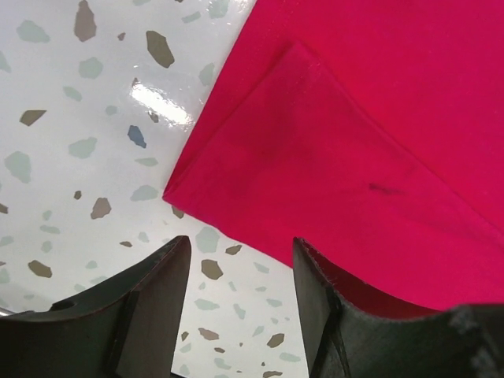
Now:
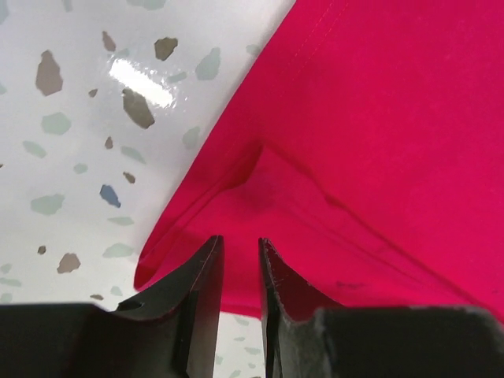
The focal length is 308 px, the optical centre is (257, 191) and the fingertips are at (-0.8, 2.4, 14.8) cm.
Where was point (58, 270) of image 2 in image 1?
[91, 216]
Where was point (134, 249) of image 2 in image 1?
[158, 190]
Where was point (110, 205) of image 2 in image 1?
[137, 145]
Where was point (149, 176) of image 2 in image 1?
[170, 115]
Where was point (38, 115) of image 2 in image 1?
[76, 61]
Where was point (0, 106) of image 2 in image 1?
[45, 54]
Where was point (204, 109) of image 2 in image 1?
[217, 45]
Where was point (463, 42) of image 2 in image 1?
out of view
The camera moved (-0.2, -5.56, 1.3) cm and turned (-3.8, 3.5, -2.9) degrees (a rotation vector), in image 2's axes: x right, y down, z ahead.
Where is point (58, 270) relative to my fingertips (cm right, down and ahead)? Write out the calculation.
In image 1: (91, 216)
Lens distortion: small
Corrected for the turn = (91, 216) rotated by (3.8, -3.5, 2.9) degrees = (66, 187)
Shift in y = 187 − 270 = -83 px
Pixels from centre = 187 − 191 = -4 px
Depth = (focal length × move down − pixels from centre × move ahead) / shift = (308 × (-5.56) − (-4) × 1.3) / (-83) = (-1712.48 − (-5.2)) / (-83) = -1707.28 / (-83) = 20.6 cm
Right of the camera ≈ -13.5 cm
Down from the camera ≈ 5.3 cm
Offset = (right, down, depth) − fingertips = (-13.5, 5.3, 20.6) − (-0.8, 2.4, 14.8) = (-12.7, 2.9, 5.8) cm
Would the fingertips close on that exact spot? no
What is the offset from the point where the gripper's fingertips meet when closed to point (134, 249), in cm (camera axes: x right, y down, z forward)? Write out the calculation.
In image 1: (158, 190)
Lens distortion: small
Corrected for the turn = (158, 190) rotated by (3.8, -3.5, 2.9) degrees = (137, 164)
Shift in y = 164 − 249 = -85 px
Pixels from centre = 164 − 191 = -27 px
Depth = (focal length × move down − pixels from centre × move ahead) / shift = (308 × (-5.56) − (-27) × 1.3) / (-85) = (-1712.48 − (-35.1)) / (-85) = -1677.38 / (-85) = 19.7 cm
Right of the camera = (x − centre x) × depth / focal length = (134 − 257) × 19.7 / 308 = -7.9 cm
Down from the camera = (y − centre y) × depth / focal length = (249 − 191) × 19.7 / 308 = 3.7 cm
Offset = (right, down, depth) − fingertips = (-7.9, 3.7, 19.7) − (-0.8, 2.4, 14.8) = (-7.1, 1.3, 4.9) cm
Would the fingertips close on that exact spot? no
